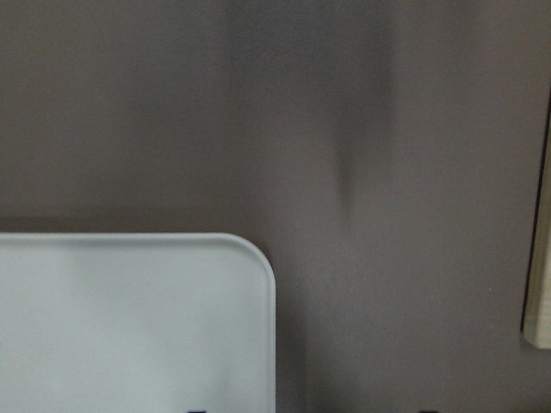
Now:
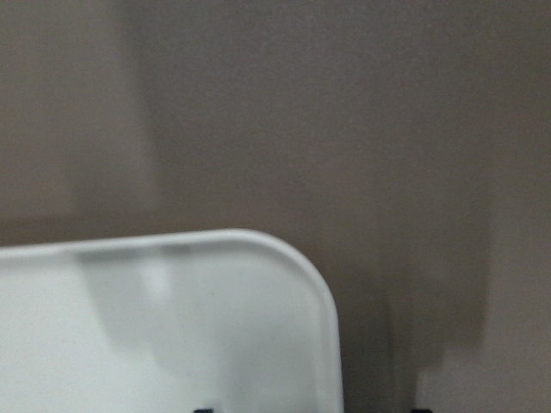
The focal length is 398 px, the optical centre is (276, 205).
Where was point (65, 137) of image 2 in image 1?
[130, 170]
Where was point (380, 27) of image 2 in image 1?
[311, 131]
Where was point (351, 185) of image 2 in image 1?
[290, 212]
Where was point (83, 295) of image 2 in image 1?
[128, 263]
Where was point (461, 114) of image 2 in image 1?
[351, 180]
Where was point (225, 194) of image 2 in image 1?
[219, 211]
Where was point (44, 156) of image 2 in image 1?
[115, 180]
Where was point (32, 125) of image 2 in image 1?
[111, 162]
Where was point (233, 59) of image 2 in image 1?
[231, 139]
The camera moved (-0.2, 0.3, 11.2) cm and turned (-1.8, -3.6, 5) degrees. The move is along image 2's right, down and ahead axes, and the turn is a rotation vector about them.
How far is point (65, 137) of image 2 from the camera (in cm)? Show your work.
Match in image 1: (130, 170)
Lens distortion: small
Corrected for the turn = (130, 170) rotated by (1.8, 3.6, -5) degrees = (154, 170)
Shift in x = 154 − 65 = 89 px
Pixels from centre = 154 − 276 = -122 px
Depth = (focal length × move right − pixels from centre × move ahead) / shift = (398 × (-0.2) − (-122) × 11.2) / 89 = (-79.6 − (-1366.4)) / 89 = 1286.8 / 89 = 14.5 cm
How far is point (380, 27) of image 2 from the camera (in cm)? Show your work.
Match in image 1: (311, 131)
Lens distortion: small
Corrected for the turn = (311, 131) rotated by (1.8, 3.6, -5) degrees = (329, 114)
Shift in y = 114 − 27 = 87 px
Pixels from centre = 114 − 205 = -91 px
Depth = (focal length × move down − pixels from centre × move ahead) / shift = (398 × 0.3 − (-91) × 11.2) / 87 = (119.4 − (-1019.2)) / 87 = 1138.6 / 87 = 13.1 cm
